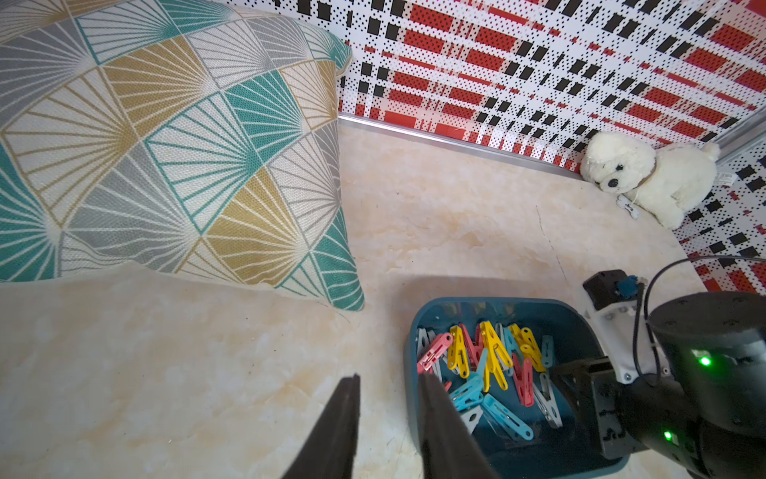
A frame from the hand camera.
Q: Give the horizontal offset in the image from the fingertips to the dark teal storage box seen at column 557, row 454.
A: right by 19.2 centimetres
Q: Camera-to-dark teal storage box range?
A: ~30.4 centimetres
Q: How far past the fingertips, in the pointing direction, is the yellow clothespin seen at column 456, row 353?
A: ~16.5 centimetres
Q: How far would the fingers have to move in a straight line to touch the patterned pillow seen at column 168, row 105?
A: ~25.3 centimetres
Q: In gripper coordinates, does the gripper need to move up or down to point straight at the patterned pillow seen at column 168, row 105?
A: up
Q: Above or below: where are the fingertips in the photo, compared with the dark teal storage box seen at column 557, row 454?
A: above
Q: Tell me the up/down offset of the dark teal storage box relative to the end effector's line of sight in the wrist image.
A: down by 25.6 centimetres
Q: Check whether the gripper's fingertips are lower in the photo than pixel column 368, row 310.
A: yes
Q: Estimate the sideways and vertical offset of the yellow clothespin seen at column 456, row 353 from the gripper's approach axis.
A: right by 8.2 centimetres and down by 17.3 centimetres
